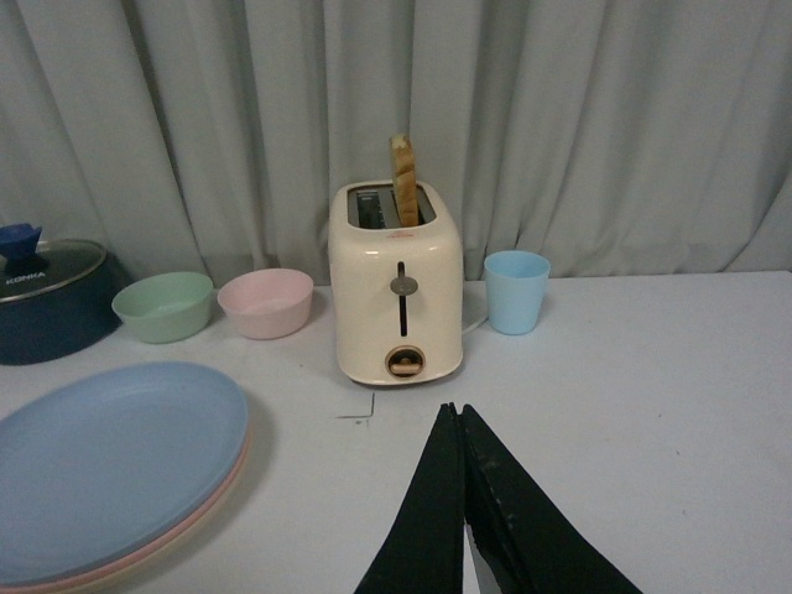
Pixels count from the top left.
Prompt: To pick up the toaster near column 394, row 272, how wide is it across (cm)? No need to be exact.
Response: Somewhere near 12 centimeters.

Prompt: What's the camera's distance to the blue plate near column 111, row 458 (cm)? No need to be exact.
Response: That's 43 centimeters.

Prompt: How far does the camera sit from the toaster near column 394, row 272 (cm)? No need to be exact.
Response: Estimated at 45 centimeters.

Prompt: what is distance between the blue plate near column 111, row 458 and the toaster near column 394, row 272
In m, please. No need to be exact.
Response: I get 0.30 meters.

